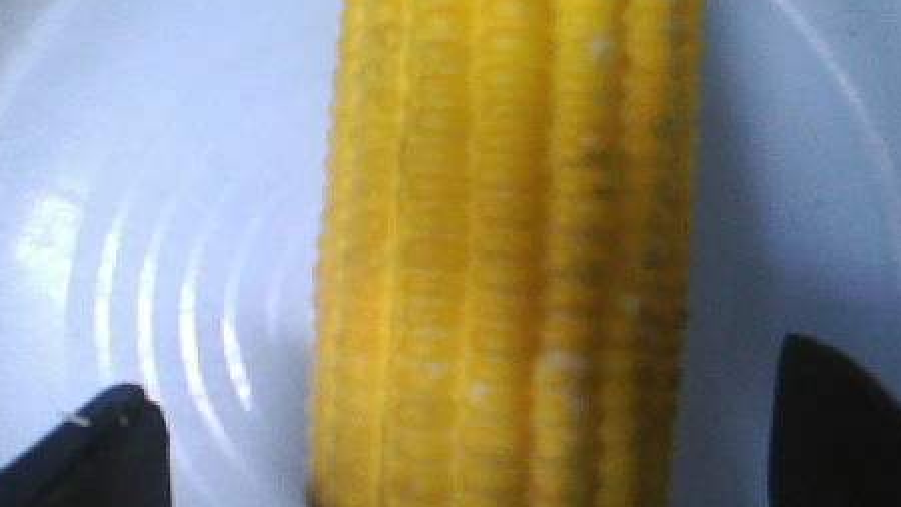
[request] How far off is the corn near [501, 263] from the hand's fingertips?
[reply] about 2.4 centimetres
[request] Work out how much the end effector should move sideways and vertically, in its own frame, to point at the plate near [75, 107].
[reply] 6.5 centimetres to the left and 2.5 centimetres up
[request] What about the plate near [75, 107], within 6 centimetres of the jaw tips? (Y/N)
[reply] N
